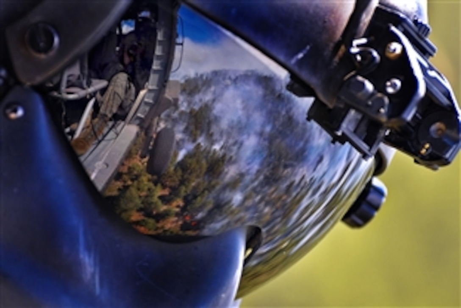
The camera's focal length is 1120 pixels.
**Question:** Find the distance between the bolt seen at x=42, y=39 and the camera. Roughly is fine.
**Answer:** 47cm.

